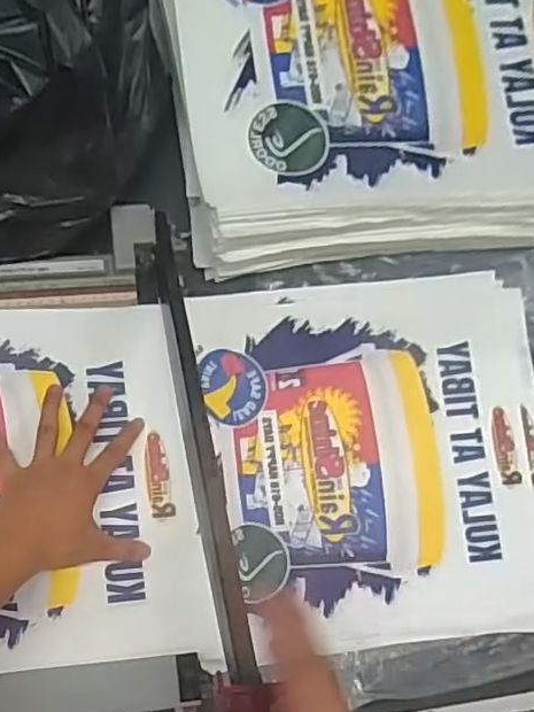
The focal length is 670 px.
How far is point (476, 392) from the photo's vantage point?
0.73 metres

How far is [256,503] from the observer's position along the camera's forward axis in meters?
0.63

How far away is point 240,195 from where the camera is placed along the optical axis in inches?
24.95

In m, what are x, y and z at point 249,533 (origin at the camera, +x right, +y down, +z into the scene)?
(-0.016, 0.167, 0.614)

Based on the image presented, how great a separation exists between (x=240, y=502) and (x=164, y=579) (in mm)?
104

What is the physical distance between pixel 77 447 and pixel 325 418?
251 millimetres

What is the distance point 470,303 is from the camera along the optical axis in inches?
29.98

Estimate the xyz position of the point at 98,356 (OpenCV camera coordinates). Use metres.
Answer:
(-0.157, 0.002, 0.615)

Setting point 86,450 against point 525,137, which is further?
point 525,137

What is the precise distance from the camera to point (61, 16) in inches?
19.88

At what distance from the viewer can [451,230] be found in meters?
0.72

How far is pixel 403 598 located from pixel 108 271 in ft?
1.37

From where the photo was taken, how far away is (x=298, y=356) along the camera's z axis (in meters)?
0.69

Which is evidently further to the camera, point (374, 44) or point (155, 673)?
point (374, 44)

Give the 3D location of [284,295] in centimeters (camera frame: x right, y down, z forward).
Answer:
(1.2, -5.3, 70.5)

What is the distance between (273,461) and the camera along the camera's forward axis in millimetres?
648

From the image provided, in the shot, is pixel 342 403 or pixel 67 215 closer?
pixel 67 215

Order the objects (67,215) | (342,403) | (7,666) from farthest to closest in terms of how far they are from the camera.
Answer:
(342,403) → (67,215) → (7,666)

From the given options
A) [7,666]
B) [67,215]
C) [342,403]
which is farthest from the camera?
[342,403]

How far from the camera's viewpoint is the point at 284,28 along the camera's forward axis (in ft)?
2.35

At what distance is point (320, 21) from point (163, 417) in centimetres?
40.1

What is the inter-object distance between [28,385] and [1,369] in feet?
0.09

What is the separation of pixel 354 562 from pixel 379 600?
0.139ft
